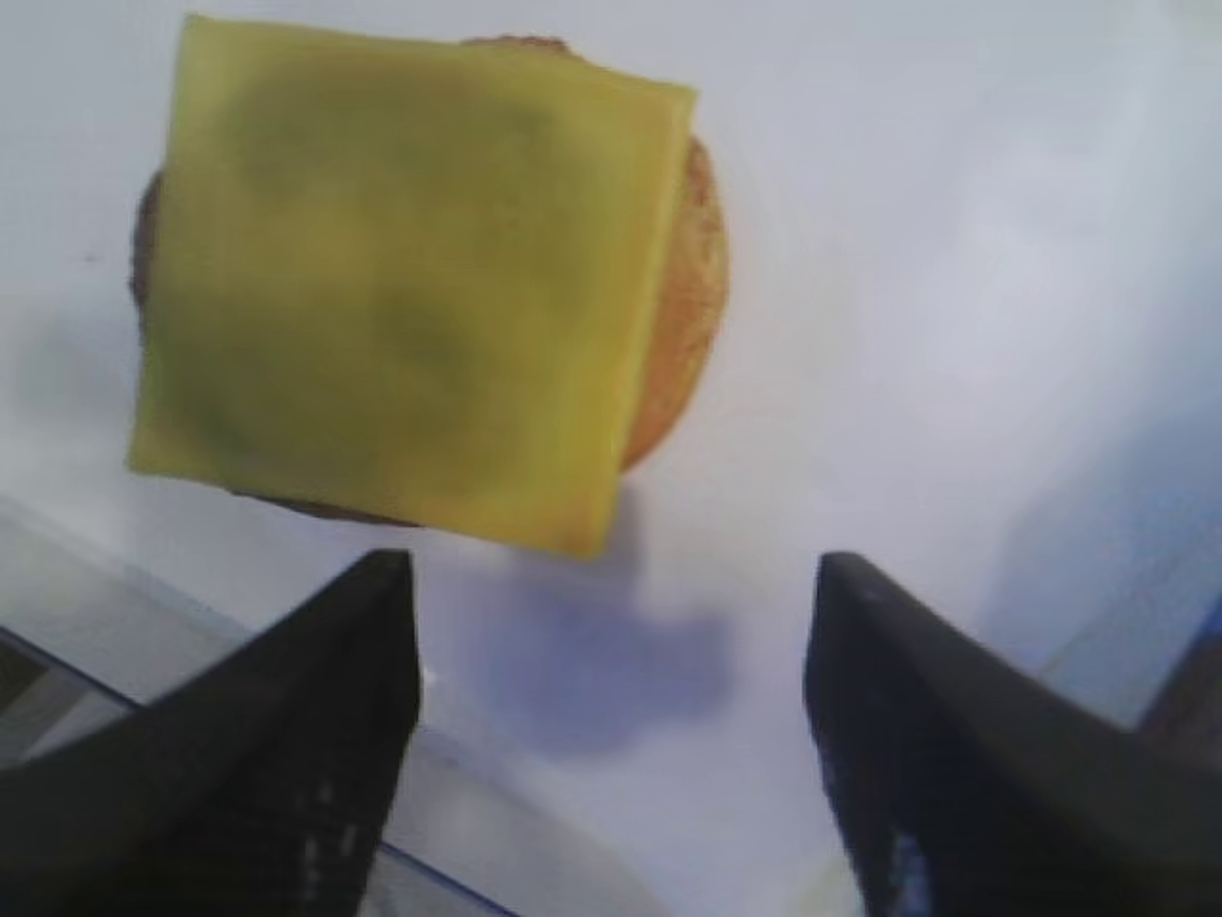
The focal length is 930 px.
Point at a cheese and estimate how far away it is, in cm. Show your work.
Pixel: (413, 234)
Edge pixels: (157, 226), (652, 322)
Size in pixels = √((652 - 157)² + (322 - 226)²) = 504 px
Actual size ≈ 9.0 cm
Depth = focal length · actual size / size in pixels = 930 · 9.0 / 504 = 16.6 cm
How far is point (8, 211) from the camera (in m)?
0.214
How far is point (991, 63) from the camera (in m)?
0.183
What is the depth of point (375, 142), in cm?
16.0
